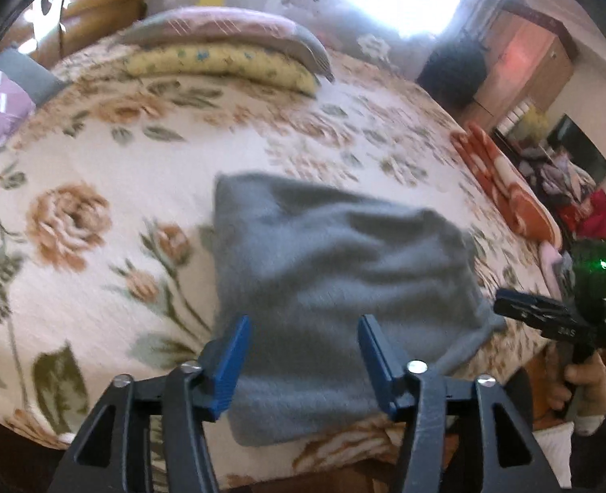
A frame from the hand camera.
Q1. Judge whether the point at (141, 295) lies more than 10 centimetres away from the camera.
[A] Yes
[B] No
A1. [A] Yes

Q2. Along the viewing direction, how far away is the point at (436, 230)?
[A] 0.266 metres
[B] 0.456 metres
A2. [A] 0.266 metres

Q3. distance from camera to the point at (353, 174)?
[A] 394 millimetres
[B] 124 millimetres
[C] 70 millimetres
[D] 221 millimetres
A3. [A] 394 millimetres

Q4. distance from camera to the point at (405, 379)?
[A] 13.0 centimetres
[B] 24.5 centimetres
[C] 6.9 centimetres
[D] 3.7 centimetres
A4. [C] 6.9 centimetres

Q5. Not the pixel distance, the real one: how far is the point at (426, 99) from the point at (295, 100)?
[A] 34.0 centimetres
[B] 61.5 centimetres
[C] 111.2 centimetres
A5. [C] 111.2 centimetres

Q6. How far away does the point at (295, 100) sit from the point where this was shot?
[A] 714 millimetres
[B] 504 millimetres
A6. [B] 504 millimetres

